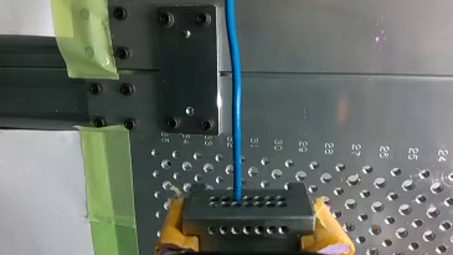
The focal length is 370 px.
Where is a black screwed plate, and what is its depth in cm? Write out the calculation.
Pixel: (188, 67)
Edge pixels: (159, 71), (218, 69)
Apparent size = sqrt((218 - 159)**2 + (71 - 69)**2) = 59 px
True size ~ 5.0 cm
Distance from the camera = focal length * true size / apparent size = 370 * 5.0 / 59 = 31.4 cm
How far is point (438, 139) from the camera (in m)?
0.270
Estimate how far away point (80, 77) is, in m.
0.330
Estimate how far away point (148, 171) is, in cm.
34.0
